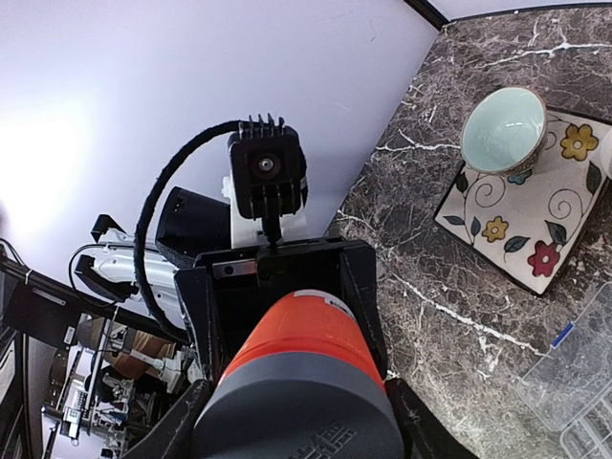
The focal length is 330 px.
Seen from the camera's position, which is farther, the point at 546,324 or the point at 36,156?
the point at 36,156

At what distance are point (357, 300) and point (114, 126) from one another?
0.635 metres

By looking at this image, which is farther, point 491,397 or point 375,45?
point 375,45

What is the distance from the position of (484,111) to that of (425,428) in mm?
397

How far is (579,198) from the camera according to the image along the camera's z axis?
249 millimetres

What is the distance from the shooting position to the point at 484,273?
1.134 ft

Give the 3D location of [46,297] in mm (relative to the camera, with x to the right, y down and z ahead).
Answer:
(-687, 185, 705)

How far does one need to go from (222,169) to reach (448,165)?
0.440 meters

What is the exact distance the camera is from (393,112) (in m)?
0.711

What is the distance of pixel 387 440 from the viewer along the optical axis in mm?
61

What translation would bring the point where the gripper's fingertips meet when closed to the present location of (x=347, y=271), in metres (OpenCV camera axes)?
(0.027, -0.030, 0.081)

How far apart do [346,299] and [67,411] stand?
12.374 feet

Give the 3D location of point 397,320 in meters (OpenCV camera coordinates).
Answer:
(0.143, 0.129, 0.440)

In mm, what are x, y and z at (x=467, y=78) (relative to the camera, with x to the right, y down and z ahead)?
(301, -268, 485)

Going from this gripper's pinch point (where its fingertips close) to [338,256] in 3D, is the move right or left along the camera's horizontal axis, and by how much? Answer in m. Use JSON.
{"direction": "right", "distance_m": 0.023}

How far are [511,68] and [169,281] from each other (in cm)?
57.7

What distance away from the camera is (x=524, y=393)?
0.240 metres

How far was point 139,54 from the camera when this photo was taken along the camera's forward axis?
0.539 metres

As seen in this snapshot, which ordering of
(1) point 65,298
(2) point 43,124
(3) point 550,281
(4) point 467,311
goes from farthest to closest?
(1) point 65,298, (2) point 43,124, (4) point 467,311, (3) point 550,281

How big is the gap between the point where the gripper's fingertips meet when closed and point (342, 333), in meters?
0.025

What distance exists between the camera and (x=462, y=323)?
345mm

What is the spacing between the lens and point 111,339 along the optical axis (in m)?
0.873

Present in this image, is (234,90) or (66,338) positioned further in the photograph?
(66,338)

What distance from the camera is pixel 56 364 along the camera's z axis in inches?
136.84

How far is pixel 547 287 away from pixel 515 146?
0.561 ft

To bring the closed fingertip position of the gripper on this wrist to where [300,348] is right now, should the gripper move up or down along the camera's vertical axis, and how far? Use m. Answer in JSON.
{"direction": "up", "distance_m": 0.023}

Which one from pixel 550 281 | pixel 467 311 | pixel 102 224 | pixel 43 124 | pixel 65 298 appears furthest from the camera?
pixel 65 298
